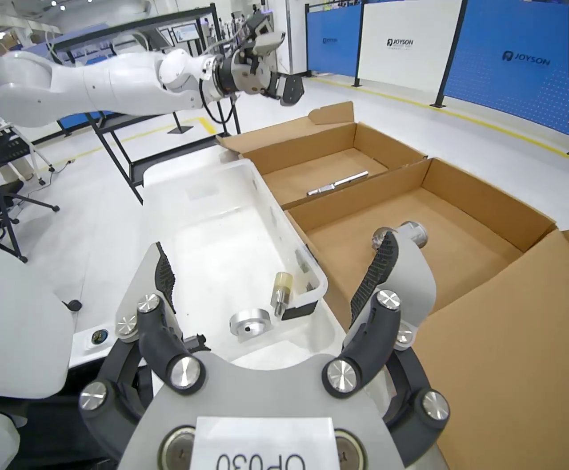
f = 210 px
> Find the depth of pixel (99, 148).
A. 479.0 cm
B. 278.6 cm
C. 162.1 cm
B
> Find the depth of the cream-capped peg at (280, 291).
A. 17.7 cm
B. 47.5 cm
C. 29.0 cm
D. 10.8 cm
C
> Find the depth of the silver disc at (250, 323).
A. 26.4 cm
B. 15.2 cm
A
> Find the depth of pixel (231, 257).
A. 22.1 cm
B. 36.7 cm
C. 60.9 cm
B
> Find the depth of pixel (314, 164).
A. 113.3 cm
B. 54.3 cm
B
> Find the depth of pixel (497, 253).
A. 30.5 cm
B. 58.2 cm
A
